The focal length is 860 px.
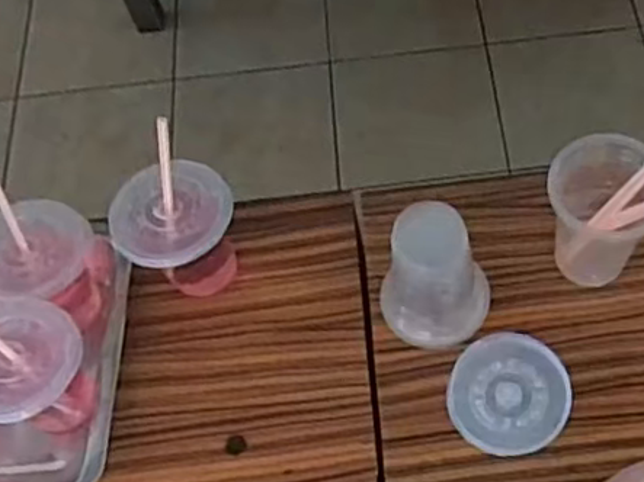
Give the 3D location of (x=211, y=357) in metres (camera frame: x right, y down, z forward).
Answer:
(-0.088, 0.096, 0.717)

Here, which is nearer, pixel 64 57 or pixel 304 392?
pixel 304 392

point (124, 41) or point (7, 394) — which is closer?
point (7, 394)

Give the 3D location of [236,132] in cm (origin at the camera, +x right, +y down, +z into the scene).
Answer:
(-15.0, -19.4, 159.6)

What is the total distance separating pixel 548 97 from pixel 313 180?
45.9 centimetres

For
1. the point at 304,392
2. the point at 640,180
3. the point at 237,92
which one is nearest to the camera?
the point at 640,180

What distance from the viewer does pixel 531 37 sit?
5.219 ft

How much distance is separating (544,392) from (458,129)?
0.955 metres

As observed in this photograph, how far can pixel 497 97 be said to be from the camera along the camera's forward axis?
1567 millimetres

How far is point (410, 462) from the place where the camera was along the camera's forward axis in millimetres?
652

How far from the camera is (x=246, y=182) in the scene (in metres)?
1.549

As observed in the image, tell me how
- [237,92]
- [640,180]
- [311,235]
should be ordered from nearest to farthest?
[640,180]
[311,235]
[237,92]

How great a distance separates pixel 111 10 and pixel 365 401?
4.383 feet

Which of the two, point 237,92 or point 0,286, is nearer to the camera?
point 0,286

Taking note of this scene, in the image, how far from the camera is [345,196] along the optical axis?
2.614ft

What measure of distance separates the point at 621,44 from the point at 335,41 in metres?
0.543

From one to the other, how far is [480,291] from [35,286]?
34.3cm

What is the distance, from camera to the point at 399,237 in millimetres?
642

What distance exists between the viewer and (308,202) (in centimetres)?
79.1

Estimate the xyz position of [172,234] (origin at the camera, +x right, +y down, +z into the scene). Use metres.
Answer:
(-0.113, -0.004, 0.683)

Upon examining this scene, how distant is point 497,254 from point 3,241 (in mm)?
394

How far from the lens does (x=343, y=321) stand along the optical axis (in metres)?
0.724

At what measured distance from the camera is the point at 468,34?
1643 mm
